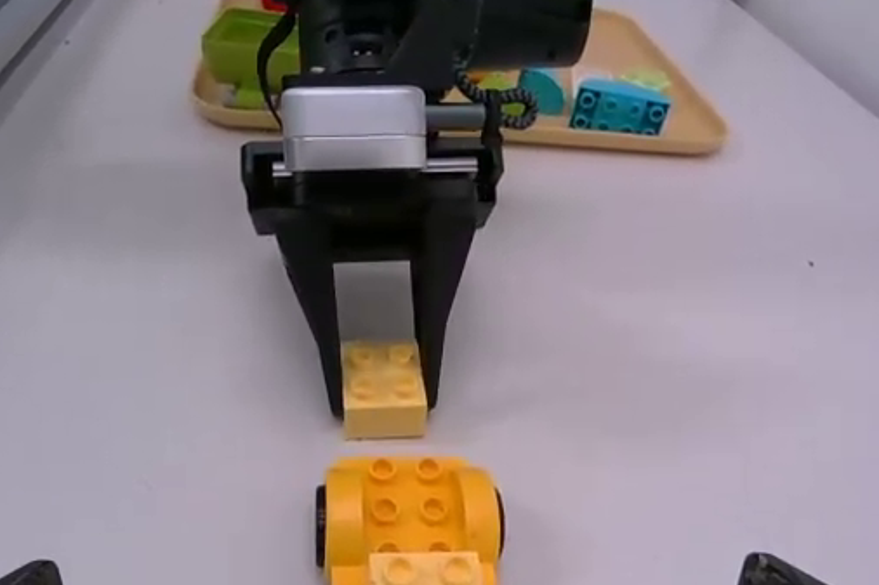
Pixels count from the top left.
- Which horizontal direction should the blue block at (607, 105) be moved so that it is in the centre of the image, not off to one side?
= left
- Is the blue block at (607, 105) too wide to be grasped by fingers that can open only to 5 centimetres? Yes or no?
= no
